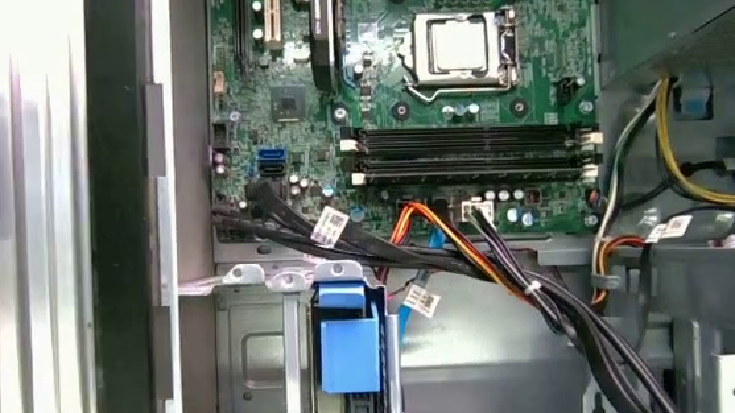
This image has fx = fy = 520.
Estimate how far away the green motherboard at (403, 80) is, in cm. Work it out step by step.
Actual size ~ 24.2 cm
Endpoints: (213, 80), (594, 80)
Size in pixels = 594 - 213 = 381 px
Distance from the camera = focal length * actual size / size in pixels = 520 * 24.2 / 381 = 33.0 cm
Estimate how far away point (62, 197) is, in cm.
34.4
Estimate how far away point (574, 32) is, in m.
0.332
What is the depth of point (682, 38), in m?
0.260
